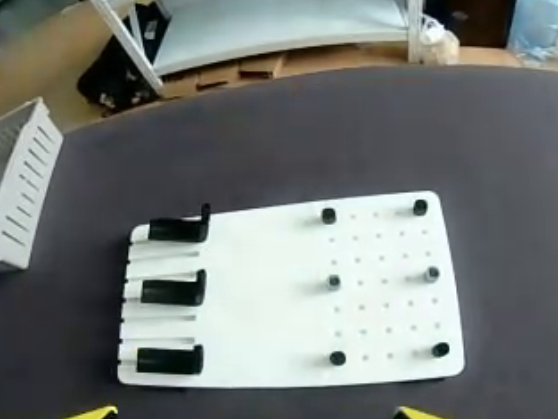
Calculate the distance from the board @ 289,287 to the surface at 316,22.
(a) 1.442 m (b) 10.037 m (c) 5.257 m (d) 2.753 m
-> a
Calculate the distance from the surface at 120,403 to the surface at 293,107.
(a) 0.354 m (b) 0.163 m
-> a
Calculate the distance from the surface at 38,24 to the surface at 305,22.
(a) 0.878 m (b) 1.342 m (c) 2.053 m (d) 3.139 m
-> d
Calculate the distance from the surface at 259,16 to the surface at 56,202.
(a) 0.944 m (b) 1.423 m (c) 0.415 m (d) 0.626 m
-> b
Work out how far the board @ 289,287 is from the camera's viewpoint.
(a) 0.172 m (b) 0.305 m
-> b
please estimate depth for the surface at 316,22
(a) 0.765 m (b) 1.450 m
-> b
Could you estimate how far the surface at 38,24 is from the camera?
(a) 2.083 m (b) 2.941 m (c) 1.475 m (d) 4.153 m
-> b
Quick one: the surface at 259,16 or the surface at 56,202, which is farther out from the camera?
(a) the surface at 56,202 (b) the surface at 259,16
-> b
